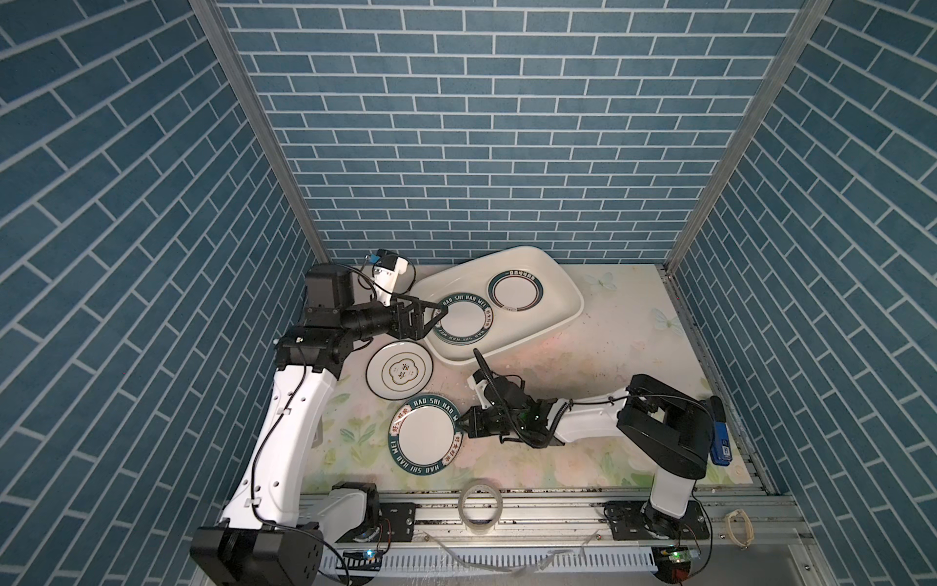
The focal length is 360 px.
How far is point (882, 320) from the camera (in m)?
0.60
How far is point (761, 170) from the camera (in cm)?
87.7
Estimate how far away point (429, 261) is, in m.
1.24
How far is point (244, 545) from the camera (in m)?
0.41
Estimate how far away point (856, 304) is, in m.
0.65
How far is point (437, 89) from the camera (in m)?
0.84
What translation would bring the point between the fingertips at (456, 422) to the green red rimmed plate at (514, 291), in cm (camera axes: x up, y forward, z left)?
31.8, 31.0, -16.3
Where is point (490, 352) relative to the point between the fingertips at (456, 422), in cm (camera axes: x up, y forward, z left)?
15.6, 6.4, -8.3
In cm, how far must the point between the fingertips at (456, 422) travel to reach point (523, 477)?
19.6
